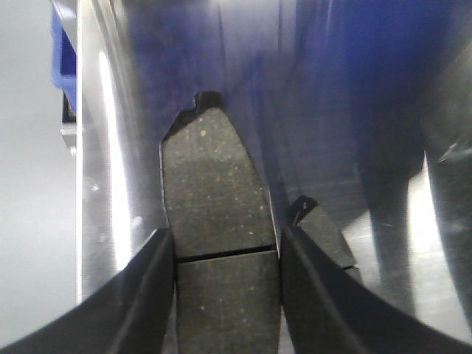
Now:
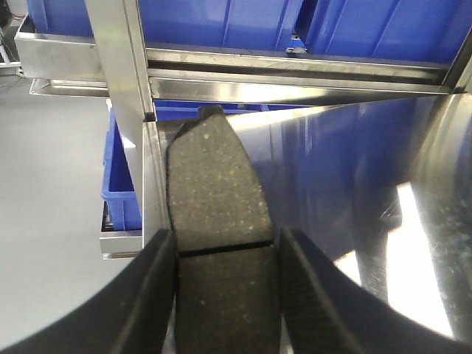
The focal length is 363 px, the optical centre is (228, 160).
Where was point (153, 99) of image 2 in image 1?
out of view
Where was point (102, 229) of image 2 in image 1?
[64, 120]
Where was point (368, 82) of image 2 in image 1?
out of view
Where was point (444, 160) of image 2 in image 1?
out of view
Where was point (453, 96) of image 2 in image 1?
out of view
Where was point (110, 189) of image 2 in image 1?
[62, 72]
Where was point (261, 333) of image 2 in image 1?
moved
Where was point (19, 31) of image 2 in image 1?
out of view
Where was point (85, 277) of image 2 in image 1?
[59, 165]
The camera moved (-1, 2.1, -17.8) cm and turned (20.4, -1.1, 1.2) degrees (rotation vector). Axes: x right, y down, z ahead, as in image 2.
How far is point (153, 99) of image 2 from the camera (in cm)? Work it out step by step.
Same point in image 1: out of view, so can't triangulate
Depth: about 60.6 cm
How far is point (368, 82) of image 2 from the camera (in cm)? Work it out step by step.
Same point in image 1: out of view, so can't triangulate
Depth: about 67.9 cm
